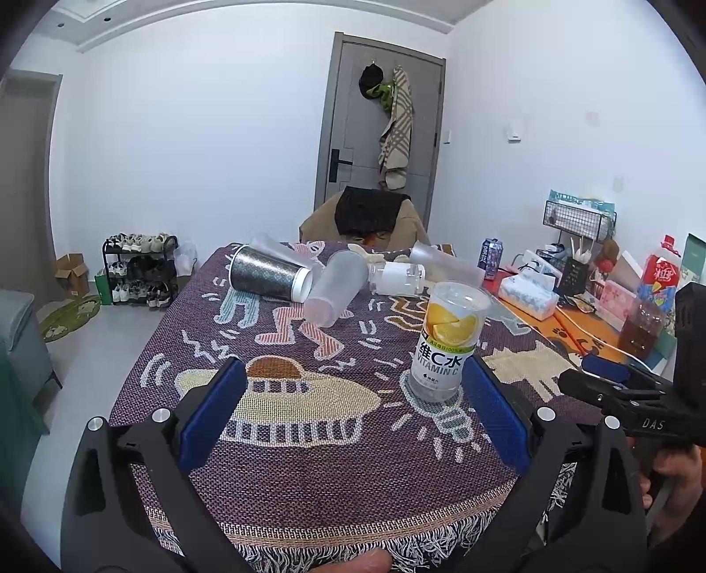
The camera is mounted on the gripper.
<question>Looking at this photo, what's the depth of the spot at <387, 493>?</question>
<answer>Close to 0.176 meters.</answer>
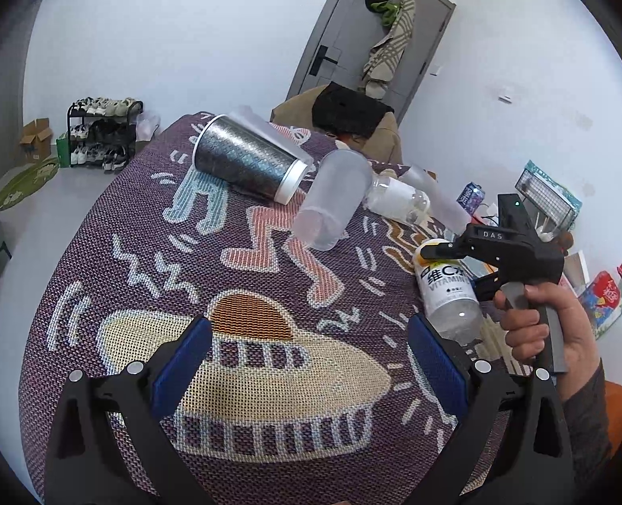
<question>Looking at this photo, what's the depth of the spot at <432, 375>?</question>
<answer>Close to 0.085 meters.</answer>
